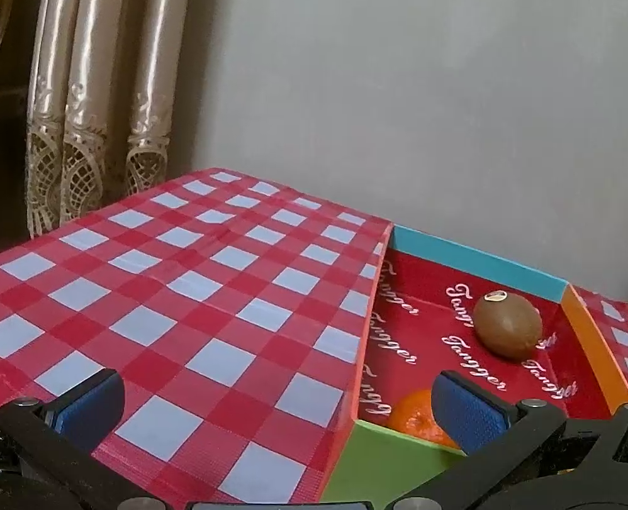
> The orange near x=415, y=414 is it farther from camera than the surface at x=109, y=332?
No.
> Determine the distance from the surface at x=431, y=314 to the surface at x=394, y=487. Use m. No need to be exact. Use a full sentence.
Going straight from the surface at x=431, y=314 to the surface at x=394, y=487 covers 0.21 metres.
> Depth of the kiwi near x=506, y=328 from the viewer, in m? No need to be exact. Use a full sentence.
The camera sees the kiwi near x=506, y=328 at a depth of 0.31 metres.
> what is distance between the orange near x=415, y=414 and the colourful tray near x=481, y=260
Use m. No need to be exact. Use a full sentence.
As the crow flies, the orange near x=415, y=414 to the colourful tray near x=481, y=260 is 0.19 metres.
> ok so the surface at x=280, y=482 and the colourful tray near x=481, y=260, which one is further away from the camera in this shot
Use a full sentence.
In this photo, of the surface at x=280, y=482 and the colourful tray near x=481, y=260, the more distant one is the colourful tray near x=481, y=260.
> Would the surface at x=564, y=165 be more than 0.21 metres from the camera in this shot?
Yes.
